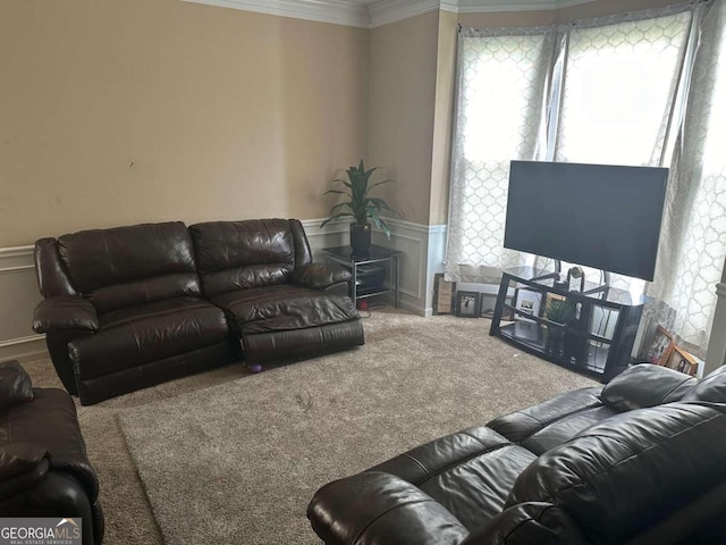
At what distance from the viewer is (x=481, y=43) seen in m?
4.11

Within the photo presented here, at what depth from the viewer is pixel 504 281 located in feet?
13.1

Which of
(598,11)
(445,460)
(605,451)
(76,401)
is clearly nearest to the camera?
(605,451)

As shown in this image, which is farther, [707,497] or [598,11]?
[598,11]

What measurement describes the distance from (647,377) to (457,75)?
3.02 meters

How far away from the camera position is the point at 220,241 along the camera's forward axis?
389 cm

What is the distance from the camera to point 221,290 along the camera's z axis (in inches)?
151

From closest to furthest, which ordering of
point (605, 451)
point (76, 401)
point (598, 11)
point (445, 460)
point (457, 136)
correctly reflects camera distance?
point (605, 451), point (445, 460), point (76, 401), point (598, 11), point (457, 136)

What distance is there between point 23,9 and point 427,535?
3934 millimetres

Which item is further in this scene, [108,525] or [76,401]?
[76,401]

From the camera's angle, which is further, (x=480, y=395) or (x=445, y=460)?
(x=480, y=395)

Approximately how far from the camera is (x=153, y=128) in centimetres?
386

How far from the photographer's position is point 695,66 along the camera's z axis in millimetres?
3018

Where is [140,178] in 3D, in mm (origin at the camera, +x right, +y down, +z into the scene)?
(-1747, -734, 3873)

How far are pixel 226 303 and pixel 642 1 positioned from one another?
3534mm

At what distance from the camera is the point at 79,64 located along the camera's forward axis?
3.50m

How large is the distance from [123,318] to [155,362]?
355 millimetres

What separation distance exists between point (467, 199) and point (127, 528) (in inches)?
137

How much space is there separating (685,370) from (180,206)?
3.82 meters

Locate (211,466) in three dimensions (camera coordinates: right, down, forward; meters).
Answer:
(-0.73, 0.93, 2.37)

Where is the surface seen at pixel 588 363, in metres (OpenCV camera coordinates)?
(1.60, 0.65, 3.50)

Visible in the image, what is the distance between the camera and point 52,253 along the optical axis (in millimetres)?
3307

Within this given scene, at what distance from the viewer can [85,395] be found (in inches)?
115
